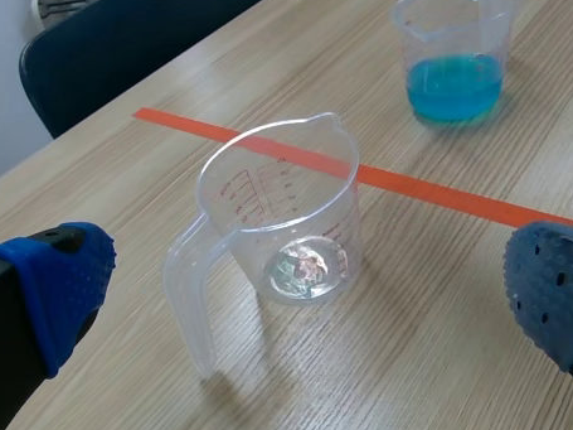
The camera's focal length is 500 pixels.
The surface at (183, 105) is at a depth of 561 mm.
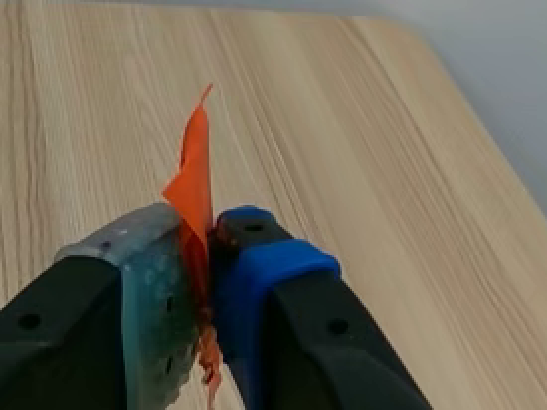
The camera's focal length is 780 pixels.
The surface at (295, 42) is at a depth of 742 mm.
